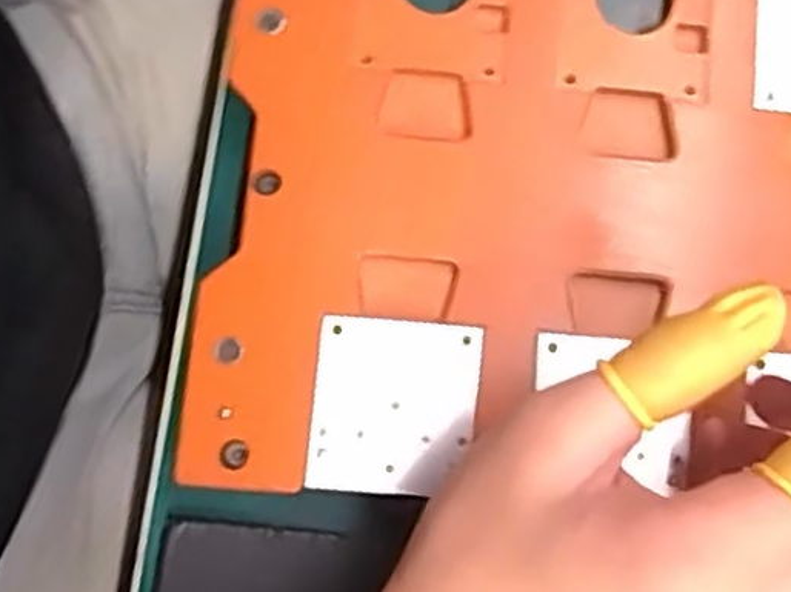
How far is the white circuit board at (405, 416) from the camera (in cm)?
27.7
